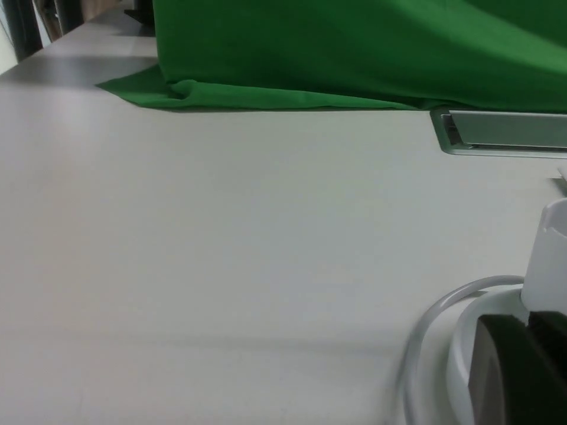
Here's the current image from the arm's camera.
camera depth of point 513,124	543 millimetres
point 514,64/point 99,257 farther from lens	point 514,64
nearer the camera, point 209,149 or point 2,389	point 2,389
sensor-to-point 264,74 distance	609 millimetres
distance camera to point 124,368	310 millimetres
